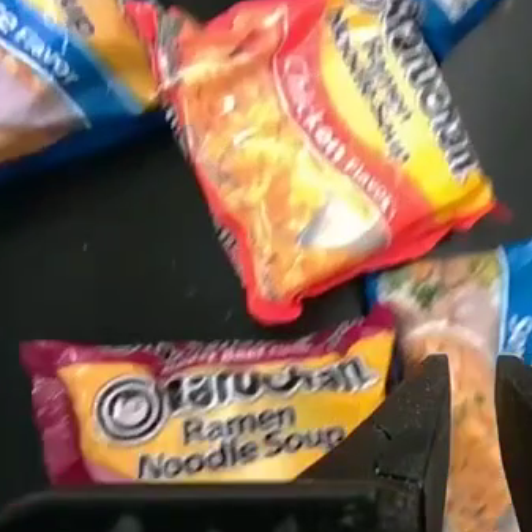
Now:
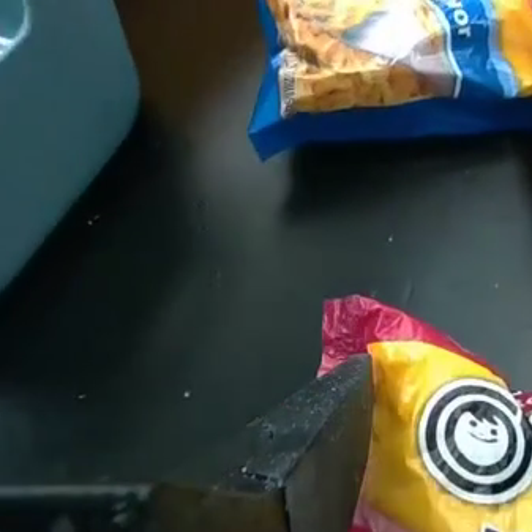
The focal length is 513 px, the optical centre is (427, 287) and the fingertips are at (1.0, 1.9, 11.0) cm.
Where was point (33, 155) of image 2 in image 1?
out of view
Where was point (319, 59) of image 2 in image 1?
out of view
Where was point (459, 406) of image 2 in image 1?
[115, 395]
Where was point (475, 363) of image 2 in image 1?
[124, 363]
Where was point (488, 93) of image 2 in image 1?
[117, 116]
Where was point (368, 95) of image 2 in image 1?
[8, 153]
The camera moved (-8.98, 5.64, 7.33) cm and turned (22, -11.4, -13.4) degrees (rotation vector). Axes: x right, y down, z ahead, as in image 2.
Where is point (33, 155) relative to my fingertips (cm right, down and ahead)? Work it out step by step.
Match in image 1: out of view, so can't triangulate
Estimated depth ~ 13.1 cm
Right of the camera = (x - centre x) * depth / focal length = (33 - 427) * 13.1 / 513 = -10.1 cm
Down from the camera = (y - centre y) * depth / focal length = (155 - 287) * 13.1 / 513 = -3.4 cm
Offset = (right, down, depth) - fingertips = (-10.1, -3.4, 13.1) - (1.0, 1.9, 11.0) = (-11.1, -5.3, 2.1) cm
Between the fingers? no
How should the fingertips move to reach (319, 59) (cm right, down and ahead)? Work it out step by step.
Match in image 1: out of view, so can't triangulate
Estimated depth ~ 14.5 cm
Right of the camera = (x - centre x) * depth / focal length = (319 - 427) * 14.5 / 513 = -3.1 cm
Down from the camera = (y - centre y) * depth / focal length = (59 - 287) * 14.5 / 513 = -6.4 cm
Offset = (right, down, depth) - fingertips = (-3.1, -6.4, 14.5) - (1.0, 1.9, 11.0) = (-4.1, -8.3, 3.5) cm
Between the fingers? no
